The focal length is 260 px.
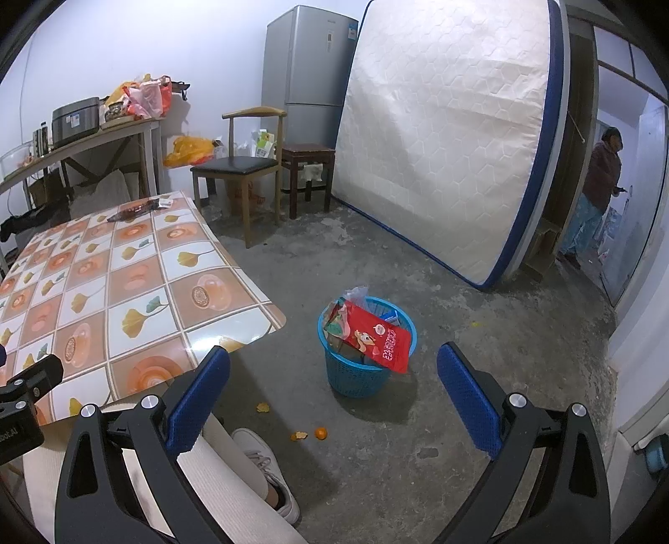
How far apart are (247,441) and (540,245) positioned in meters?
2.140

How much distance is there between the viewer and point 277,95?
64.53 inches

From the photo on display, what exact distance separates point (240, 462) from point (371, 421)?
0.412m

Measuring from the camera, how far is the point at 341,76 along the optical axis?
5.307 ft

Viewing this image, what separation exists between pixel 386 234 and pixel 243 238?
0.862 m

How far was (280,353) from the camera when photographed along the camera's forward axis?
0.802 metres

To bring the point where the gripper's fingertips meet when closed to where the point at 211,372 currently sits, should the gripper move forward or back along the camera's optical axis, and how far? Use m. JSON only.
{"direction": "back", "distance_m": 0.040}

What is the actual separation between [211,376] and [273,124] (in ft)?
7.311

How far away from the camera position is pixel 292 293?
104.8cm

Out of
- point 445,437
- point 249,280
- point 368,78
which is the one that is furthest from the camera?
point 368,78

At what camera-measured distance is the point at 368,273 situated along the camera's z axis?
3.965ft

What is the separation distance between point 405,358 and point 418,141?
48.43 inches

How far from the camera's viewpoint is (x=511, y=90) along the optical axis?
0.742 meters

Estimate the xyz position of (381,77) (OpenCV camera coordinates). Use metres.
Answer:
(0.336, -1.327, 1.320)

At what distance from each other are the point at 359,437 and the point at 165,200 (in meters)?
0.805

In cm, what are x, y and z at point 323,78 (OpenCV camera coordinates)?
(-6.7, -154.0, 157.7)

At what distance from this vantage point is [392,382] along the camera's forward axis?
2.439 ft

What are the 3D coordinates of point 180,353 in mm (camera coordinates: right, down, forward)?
(-154, 78, 223)

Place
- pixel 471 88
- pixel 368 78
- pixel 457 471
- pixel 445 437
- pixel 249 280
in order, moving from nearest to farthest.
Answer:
pixel 249 280 < pixel 457 471 < pixel 445 437 < pixel 471 88 < pixel 368 78

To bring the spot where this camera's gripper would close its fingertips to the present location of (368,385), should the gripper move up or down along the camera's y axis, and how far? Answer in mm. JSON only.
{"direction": "down", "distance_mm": 240}

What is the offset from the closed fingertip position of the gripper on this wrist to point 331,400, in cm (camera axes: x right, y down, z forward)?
(0.0, 31.7, 55.3)

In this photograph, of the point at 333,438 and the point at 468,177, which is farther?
the point at 468,177

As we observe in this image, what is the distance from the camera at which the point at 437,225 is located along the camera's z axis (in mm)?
1309

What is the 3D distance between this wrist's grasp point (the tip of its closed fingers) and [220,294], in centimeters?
22.0

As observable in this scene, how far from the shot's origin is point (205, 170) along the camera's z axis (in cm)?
113.6

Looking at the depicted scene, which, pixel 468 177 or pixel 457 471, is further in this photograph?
pixel 468 177
